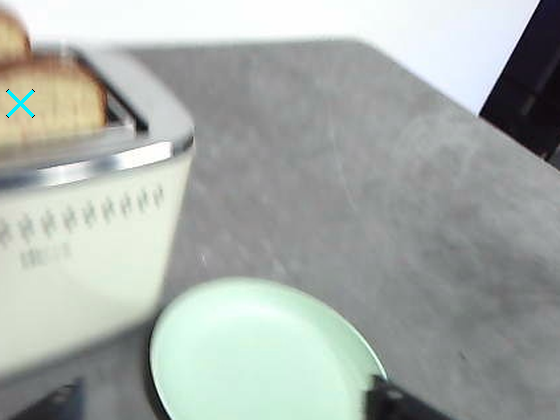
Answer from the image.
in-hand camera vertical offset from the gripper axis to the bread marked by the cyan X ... Up: 4 centimeters.
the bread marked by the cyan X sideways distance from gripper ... Left: 11 centimeters.
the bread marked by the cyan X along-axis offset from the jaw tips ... 23 centimeters.
